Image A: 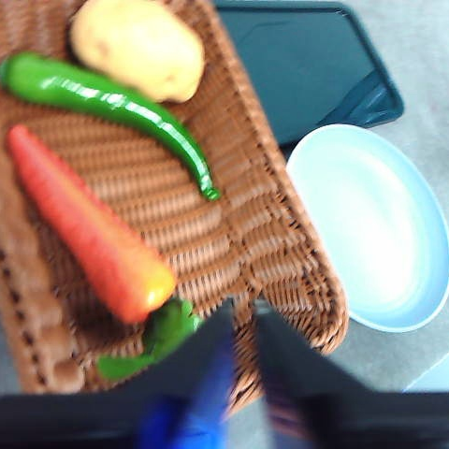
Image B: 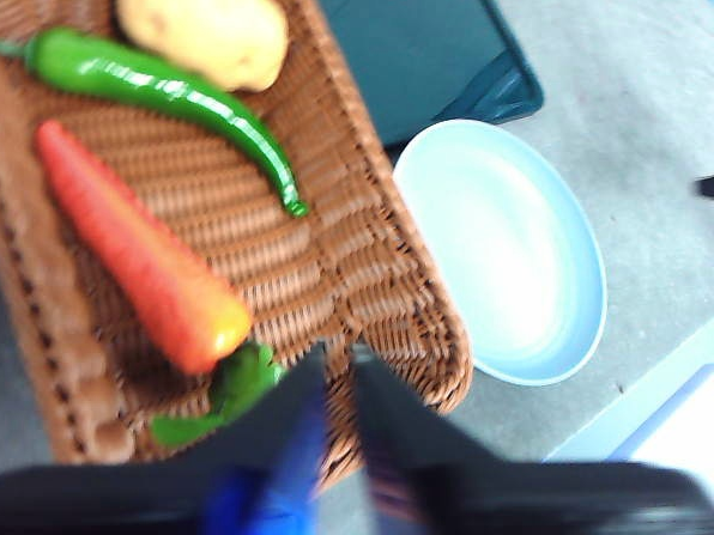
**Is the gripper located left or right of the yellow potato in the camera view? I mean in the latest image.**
Right.

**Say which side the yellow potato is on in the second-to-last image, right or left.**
Left.

